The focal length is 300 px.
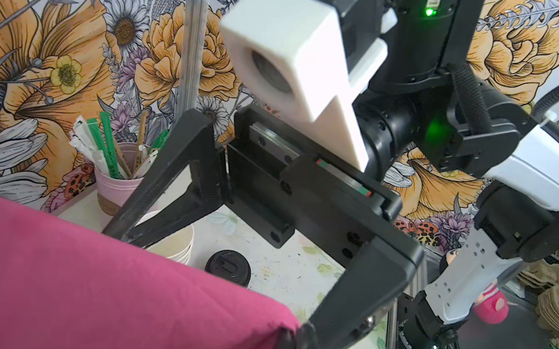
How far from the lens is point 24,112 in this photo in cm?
51.3

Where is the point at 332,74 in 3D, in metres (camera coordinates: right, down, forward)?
(0.016, -0.028, 0.090)

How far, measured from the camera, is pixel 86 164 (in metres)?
0.69

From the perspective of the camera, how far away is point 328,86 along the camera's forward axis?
9.2cm

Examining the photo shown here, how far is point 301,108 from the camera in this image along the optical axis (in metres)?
0.09

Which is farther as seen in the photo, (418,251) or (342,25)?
(418,251)

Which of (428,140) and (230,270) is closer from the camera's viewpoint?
(428,140)

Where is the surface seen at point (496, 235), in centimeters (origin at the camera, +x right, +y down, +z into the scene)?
(29.7, 7.7, 39.1)

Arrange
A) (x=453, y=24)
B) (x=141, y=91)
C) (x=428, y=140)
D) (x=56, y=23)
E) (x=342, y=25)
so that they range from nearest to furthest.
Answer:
(x=342, y=25) → (x=453, y=24) → (x=428, y=140) → (x=56, y=23) → (x=141, y=91)

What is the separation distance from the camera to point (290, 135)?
0.521 feet

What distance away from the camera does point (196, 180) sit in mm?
179

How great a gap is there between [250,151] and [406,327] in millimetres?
577

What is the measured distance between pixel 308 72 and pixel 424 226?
2.925 ft

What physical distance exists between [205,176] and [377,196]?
0.321ft

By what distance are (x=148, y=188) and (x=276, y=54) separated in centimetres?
10.0

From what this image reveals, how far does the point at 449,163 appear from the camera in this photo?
0.21 m

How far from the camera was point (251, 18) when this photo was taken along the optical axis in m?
0.09

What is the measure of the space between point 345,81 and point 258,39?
3.2 centimetres

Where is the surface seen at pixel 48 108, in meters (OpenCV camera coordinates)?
(-0.399, -0.108, 0.548)

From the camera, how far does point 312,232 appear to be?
6.58 inches

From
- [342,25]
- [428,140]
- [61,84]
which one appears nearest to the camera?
[342,25]

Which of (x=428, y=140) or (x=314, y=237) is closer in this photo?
(x=314, y=237)

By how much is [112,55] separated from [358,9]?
67.6cm
